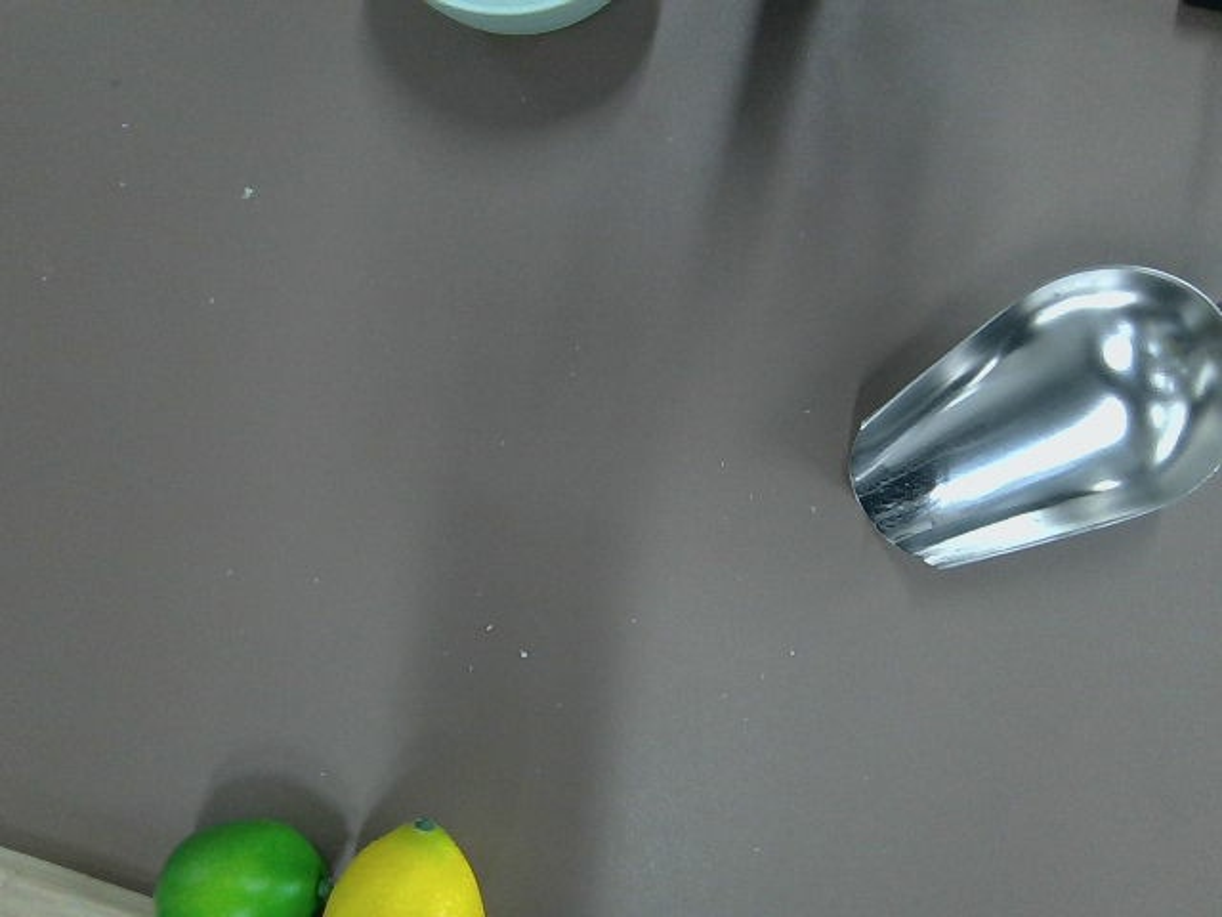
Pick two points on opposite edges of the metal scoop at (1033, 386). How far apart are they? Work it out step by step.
Physical size ≈ 9.5 cm
Edge pixels: (1011, 306), (1074, 535)
Size in pixels = sqrt((1074 - 1011)^2 + (535 - 306)^2) = 238 px
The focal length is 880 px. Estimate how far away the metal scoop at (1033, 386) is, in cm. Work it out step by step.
Depth = focal length * physical size / size in pixels = 880 * 9.5 / 238 = 35.1 cm
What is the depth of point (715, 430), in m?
0.383
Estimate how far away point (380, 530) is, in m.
0.396
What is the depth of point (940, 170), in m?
0.376
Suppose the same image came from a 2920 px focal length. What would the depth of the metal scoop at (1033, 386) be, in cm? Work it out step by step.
Depth = focal length * physical size / size in pixels = 2920 * 9.5 / 238 = 116.6 cm
